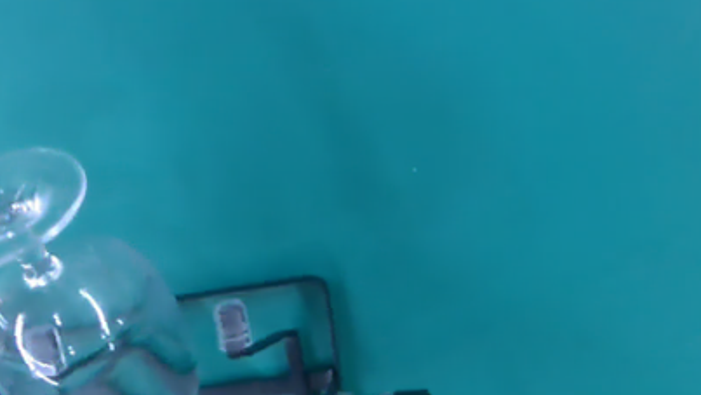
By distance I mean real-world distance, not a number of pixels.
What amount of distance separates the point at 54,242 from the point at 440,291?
22.8cm

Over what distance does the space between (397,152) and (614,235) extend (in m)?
0.134

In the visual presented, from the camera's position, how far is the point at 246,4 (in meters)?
0.450

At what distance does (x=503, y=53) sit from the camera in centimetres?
44.5

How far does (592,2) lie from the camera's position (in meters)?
0.440

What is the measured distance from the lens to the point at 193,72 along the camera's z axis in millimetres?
455

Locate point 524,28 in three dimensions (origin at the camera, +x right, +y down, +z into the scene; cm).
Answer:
(9.8, -9.5, 44.3)

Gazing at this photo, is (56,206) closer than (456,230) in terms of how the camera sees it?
Yes

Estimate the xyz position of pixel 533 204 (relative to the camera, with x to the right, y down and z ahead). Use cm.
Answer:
(10.5, 0.4, 45.0)

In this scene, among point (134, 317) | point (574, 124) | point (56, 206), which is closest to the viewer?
point (56, 206)

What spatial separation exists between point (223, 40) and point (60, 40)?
0.309ft

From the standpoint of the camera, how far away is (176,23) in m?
0.453

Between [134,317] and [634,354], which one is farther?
[634,354]

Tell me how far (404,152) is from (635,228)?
0.140m

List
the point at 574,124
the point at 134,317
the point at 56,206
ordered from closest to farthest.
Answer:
1. the point at 56,206
2. the point at 134,317
3. the point at 574,124

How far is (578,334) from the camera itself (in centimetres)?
45.4

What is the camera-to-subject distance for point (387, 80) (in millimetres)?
449

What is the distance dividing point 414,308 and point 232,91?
16.5 cm

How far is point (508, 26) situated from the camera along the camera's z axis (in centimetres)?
44.3

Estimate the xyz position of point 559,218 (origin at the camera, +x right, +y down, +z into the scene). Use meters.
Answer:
(0.120, 0.012, 0.450)

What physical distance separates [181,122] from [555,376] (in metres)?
0.263

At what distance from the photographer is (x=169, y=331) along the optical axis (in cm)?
37.1
